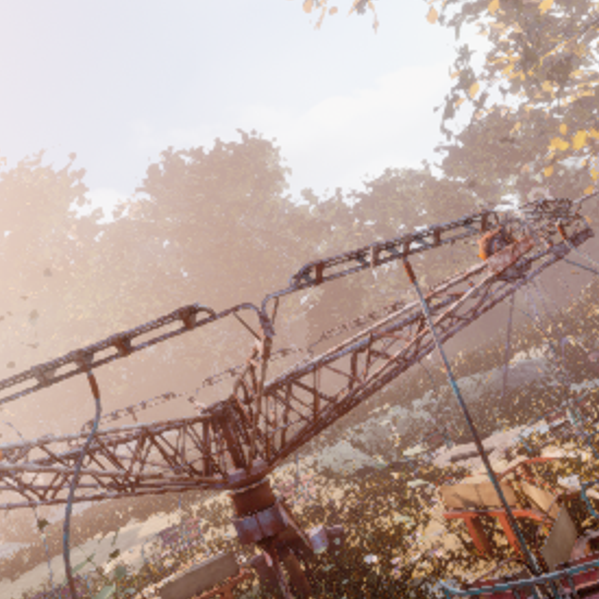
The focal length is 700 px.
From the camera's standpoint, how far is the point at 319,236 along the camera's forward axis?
65.7 meters

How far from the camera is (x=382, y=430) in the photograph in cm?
3166

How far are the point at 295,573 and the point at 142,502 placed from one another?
21934 mm

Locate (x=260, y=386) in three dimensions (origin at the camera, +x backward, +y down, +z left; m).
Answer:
(-5.80, 0.67, 0.36)

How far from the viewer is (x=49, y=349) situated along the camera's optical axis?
6507 centimetres

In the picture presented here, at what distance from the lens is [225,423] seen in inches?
372

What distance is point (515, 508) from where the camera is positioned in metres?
10.8

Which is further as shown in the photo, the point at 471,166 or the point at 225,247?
the point at 225,247

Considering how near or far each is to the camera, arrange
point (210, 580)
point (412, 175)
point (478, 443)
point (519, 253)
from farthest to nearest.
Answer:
point (412, 175) → point (210, 580) → point (519, 253) → point (478, 443)

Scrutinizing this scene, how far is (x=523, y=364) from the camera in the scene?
1338 inches

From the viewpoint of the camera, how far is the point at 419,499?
1528 cm

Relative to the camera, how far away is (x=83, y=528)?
30944mm

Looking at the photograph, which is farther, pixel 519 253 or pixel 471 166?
pixel 471 166

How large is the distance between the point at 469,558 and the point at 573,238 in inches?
215

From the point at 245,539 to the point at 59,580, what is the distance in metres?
15.2

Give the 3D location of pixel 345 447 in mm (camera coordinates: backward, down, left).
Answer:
(-26617, 5158, -1431)

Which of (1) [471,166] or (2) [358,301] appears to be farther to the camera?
(1) [471,166]

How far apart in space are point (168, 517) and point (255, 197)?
148ft

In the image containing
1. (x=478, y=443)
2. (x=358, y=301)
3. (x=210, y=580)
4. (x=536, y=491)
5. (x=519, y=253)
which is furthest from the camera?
(x=358, y=301)

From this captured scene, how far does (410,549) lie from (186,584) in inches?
157

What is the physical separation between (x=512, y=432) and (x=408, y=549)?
37.5ft

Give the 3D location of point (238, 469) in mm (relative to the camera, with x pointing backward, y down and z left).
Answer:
(-9367, 2141, 863)

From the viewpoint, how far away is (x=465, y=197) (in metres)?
64.9
